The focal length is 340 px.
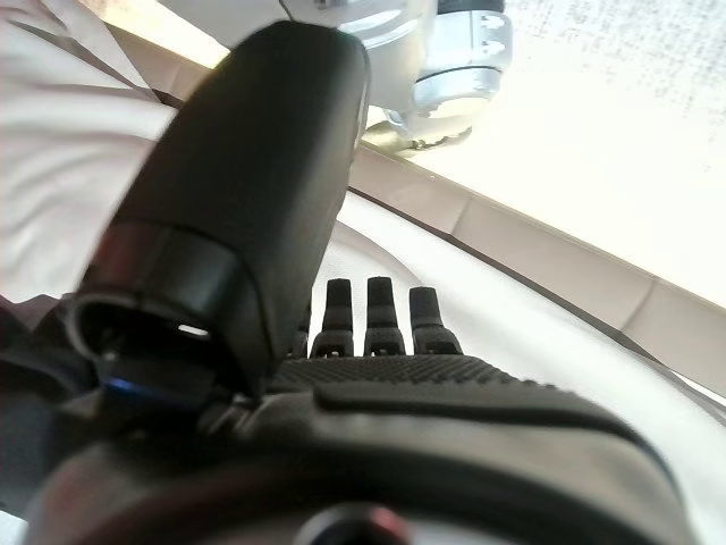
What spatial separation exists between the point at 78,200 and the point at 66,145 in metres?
0.08

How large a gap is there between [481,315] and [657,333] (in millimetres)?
279

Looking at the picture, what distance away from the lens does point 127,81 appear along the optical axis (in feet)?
1.81

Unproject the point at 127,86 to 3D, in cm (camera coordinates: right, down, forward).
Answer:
(-32.6, -28.8, 53.9)

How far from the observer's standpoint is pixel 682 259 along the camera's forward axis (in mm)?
525

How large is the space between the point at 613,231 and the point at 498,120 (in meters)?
0.25

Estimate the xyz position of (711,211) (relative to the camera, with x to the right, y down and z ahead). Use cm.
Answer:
(56.2, -8.7, 50.0)

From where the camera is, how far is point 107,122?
0.47 meters

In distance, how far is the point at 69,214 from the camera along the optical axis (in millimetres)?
422

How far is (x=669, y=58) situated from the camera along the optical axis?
0.47 meters

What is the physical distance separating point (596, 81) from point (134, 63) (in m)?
0.75

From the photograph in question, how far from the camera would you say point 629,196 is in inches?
20.85

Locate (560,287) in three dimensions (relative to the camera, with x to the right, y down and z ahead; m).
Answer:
(0.330, 0.026, 0.502)

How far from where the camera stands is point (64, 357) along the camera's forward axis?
13.53 inches

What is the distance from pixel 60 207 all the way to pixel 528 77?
68.5 centimetres

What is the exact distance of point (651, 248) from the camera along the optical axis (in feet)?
1.76

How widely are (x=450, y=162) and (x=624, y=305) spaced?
1.095ft

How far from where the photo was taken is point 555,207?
564mm
